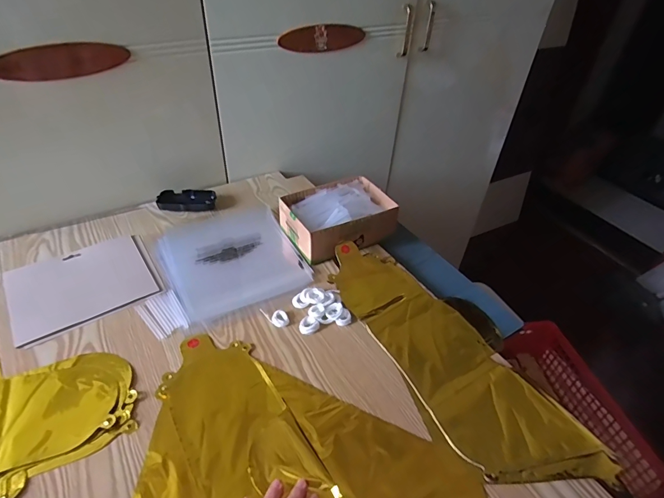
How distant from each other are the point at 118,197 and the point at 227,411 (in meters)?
0.51

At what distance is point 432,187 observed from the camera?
4.922 ft

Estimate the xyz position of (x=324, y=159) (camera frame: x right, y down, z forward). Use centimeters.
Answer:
(-1.8, -23.0, 101.4)

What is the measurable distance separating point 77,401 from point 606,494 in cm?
61.8

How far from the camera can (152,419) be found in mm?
469

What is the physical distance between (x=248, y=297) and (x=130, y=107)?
16.17 inches

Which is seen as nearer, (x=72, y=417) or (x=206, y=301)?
(x=72, y=417)

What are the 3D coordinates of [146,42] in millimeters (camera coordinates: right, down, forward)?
(-314, -350, 664)

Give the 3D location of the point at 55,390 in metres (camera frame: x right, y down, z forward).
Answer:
(-0.346, 0.177, 0.489)

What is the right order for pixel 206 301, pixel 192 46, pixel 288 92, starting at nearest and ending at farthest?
pixel 206 301 < pixel 192 46 < pixel 288 92

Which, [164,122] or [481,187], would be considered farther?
[481,187]

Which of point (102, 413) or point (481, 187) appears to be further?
point (481, 187)

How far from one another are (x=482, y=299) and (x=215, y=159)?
60.5 cm

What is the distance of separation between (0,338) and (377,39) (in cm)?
87.5

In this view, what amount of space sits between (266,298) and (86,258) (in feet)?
1.07

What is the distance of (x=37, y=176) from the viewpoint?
0.68 metres

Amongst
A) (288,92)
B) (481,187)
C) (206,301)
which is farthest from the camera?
(481,187)

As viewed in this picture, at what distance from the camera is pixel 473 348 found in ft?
1.88

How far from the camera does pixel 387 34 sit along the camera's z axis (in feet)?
2.87

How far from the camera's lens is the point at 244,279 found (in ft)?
2.14

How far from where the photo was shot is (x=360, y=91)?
942 mm

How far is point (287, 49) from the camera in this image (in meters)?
0.79

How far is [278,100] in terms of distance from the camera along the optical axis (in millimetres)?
855
